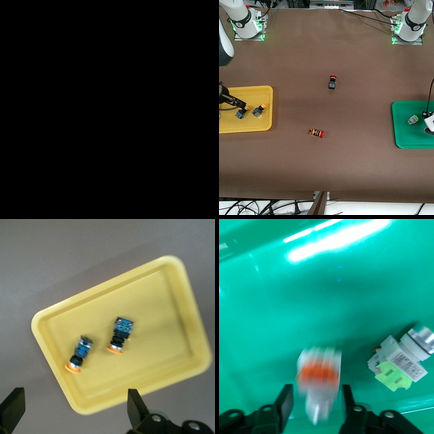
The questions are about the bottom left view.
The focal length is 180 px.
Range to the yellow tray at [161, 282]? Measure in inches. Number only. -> 14.7
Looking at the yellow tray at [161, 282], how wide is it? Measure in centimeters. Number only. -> 33.6
